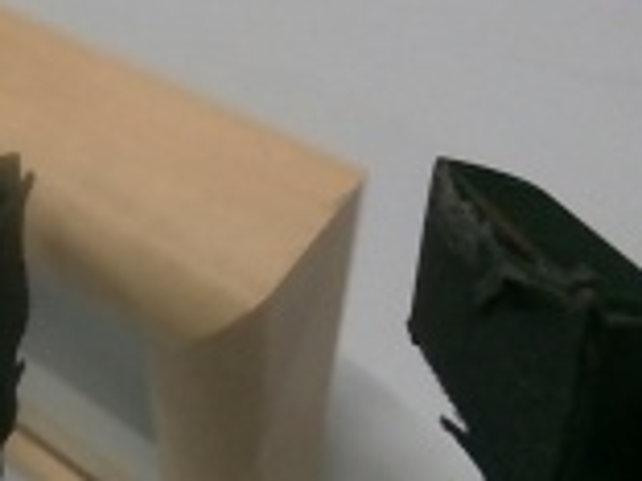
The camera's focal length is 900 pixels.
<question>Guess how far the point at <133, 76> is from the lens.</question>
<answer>about 12.6 cm</answer>
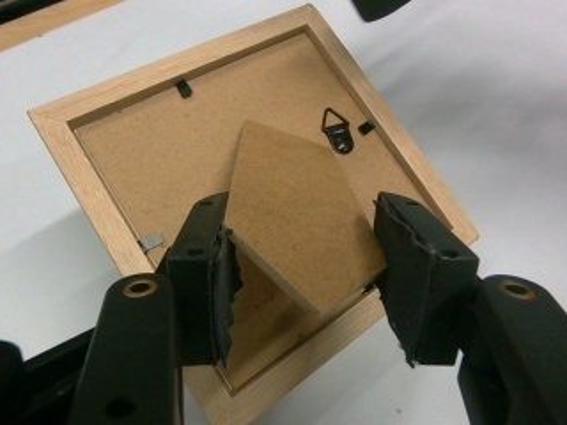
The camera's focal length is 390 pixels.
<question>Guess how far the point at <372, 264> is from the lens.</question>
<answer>about 9.0 cm</answer>
